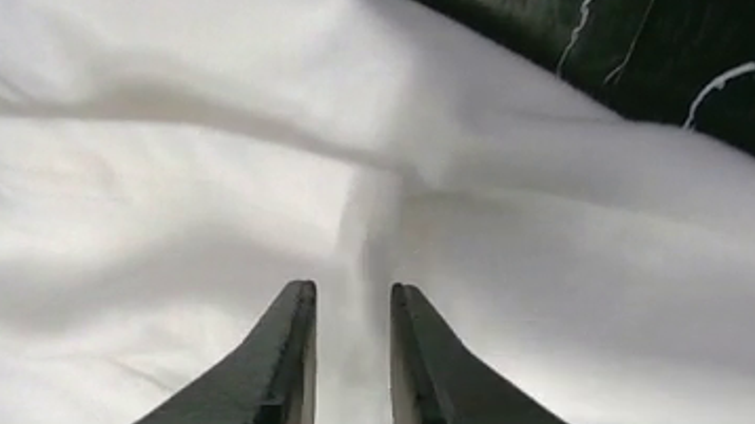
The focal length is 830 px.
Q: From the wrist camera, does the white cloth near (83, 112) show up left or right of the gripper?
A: left
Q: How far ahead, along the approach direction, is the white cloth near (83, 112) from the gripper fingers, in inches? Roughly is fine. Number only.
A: 2
